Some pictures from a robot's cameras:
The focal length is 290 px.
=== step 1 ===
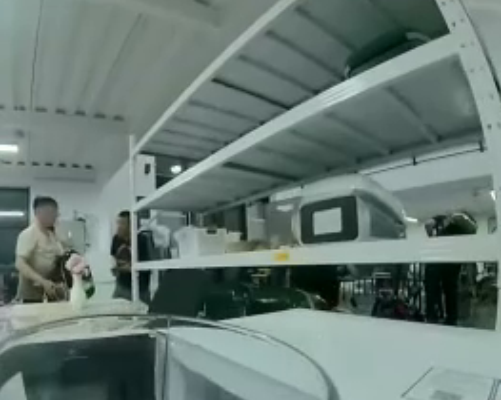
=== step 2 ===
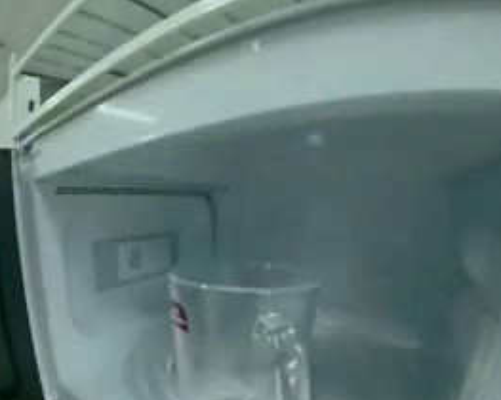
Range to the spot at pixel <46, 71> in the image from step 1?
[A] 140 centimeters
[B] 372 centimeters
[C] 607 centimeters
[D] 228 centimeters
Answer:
[D]
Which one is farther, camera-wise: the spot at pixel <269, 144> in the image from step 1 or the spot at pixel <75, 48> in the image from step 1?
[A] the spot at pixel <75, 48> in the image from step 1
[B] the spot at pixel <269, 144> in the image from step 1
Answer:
[A]
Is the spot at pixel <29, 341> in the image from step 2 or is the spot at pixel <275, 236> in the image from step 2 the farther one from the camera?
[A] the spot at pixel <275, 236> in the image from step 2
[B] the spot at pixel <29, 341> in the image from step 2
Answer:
[A]
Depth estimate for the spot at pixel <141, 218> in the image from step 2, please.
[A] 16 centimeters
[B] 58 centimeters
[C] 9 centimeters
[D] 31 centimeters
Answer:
[D]
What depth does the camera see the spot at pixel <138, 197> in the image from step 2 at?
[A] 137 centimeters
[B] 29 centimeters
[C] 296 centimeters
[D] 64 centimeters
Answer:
[B]
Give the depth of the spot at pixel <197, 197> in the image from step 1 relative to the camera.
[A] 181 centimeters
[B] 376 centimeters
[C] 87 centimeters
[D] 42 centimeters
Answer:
[A]
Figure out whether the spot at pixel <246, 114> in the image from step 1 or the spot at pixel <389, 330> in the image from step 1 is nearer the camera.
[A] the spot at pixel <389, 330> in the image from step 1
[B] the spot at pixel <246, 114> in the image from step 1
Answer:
[A]
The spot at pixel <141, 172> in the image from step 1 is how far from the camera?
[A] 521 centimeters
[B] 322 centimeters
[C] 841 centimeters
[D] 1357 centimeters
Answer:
[A]
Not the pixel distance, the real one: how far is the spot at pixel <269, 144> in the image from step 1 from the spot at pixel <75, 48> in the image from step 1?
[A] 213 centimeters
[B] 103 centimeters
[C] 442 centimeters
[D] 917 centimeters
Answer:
[A]
